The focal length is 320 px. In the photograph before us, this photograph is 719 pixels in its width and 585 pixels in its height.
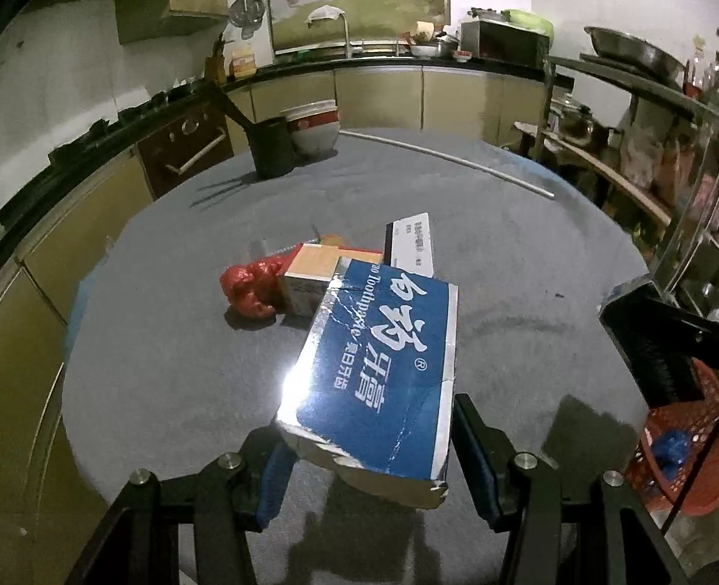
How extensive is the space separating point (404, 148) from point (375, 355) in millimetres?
605

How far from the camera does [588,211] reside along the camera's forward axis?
1.263ft

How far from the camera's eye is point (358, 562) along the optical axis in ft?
0.46

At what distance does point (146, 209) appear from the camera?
0.54m

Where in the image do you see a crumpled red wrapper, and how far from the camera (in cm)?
[249,288], 27.0 cm

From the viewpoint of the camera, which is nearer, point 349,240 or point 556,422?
point 556,422

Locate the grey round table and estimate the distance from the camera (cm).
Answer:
(169, 368), 25.3 cm

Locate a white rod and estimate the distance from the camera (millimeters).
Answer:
(457,160), 542 millimeters

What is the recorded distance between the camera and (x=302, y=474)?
0.604 feet

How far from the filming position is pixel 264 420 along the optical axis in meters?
0.21

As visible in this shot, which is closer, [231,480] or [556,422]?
[231,480]

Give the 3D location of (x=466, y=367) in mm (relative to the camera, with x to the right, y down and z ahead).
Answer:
(85, 58, 235)

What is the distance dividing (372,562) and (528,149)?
1.76 metres

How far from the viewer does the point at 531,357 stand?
0.766 ft

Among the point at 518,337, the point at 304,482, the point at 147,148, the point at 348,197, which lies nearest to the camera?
the point at 304,482

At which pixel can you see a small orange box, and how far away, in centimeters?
(310,278), 25.3 centimeters

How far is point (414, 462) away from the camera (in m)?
0.08

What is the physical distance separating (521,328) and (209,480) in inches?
10.57

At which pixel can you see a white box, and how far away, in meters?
(413, 242), 0.281 meters

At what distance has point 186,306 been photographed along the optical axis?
0.31m

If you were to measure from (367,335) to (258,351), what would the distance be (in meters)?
0.18

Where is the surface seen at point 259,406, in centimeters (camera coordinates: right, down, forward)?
(-7.8, 8.6, 22.3)

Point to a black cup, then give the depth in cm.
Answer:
(272, 147), 51.1 cm
